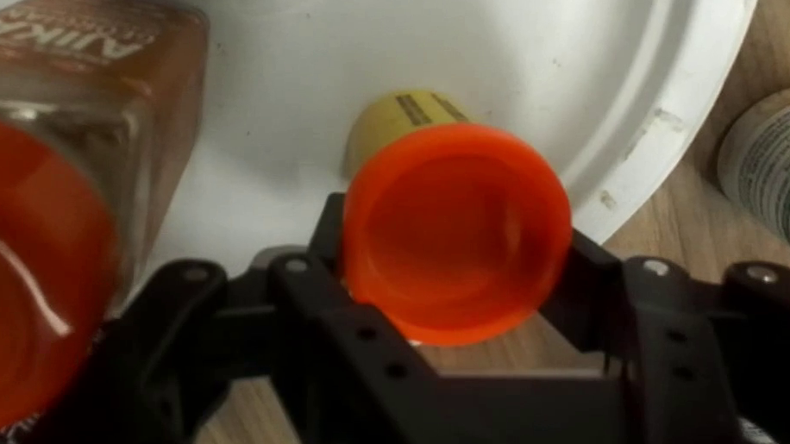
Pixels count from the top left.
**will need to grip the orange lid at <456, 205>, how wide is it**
4.9 cm

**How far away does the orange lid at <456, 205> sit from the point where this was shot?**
14.1 cm

